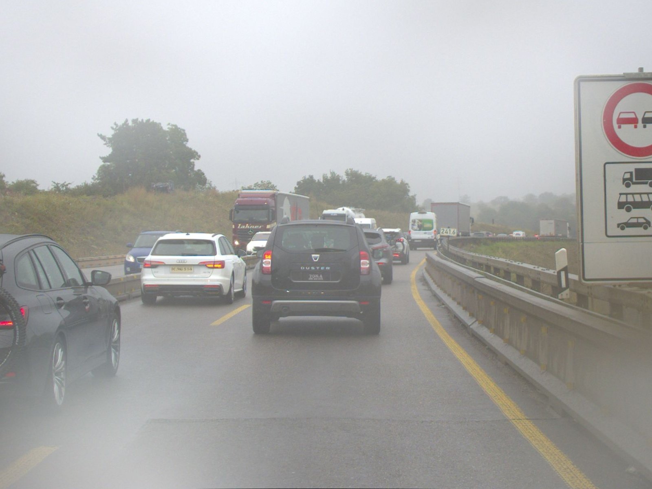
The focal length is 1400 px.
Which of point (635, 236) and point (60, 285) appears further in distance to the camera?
point (635, 236)

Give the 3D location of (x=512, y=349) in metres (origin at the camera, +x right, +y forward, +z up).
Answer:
(1.81, 13.62, -1.01)

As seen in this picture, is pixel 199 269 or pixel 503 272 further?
pixel 199 269

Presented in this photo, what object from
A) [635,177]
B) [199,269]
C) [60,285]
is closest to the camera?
[60,285]

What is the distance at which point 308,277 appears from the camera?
18.6 metres

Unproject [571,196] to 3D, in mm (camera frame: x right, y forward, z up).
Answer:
(2385, 13569, 464)

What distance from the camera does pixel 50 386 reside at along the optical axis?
9.26 meters

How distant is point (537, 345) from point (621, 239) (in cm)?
129

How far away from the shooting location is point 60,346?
930 cm

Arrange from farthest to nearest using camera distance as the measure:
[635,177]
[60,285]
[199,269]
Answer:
[199,269] > [635,177] > [60,285]

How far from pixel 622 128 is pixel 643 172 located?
0.46m

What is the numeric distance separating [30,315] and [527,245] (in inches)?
230

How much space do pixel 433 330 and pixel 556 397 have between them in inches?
52.8

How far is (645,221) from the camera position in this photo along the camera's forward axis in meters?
13.4

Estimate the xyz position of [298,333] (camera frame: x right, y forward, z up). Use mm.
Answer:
(-367, 18703, -1184)

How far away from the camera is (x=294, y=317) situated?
1904 centimetres

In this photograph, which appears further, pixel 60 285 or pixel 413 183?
pixel 413 183

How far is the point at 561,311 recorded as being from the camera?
535 inches

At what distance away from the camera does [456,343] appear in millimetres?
13674

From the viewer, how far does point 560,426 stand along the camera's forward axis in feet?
44.2

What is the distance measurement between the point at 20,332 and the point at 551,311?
6052 millimetres

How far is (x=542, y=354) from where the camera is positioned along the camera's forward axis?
1358 centimetres

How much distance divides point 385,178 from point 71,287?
16.4 feet
